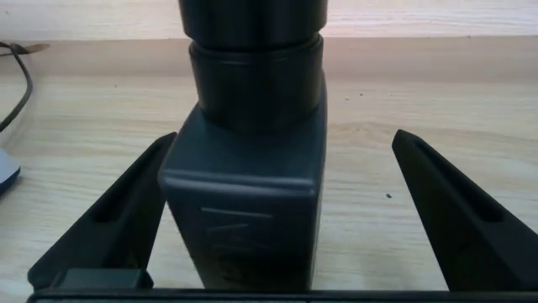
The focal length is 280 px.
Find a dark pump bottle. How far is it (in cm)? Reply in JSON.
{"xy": [241, 173], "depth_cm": 5.4}
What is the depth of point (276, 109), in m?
0.062
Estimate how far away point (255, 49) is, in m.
0.053
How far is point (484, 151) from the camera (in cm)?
19.9
